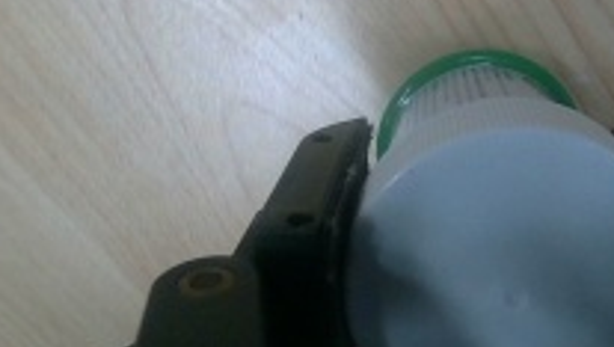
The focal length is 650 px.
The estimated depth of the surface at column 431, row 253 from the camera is 7.3 centimeters.
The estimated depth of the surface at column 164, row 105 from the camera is 13.8 centimeters.
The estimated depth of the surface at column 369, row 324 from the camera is 7.7 centimeters.
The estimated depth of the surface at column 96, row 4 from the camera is 13.3 centimeters.
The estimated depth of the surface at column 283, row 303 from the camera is 7.9 centimeters.
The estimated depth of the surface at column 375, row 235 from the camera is 7.5 centimeters.
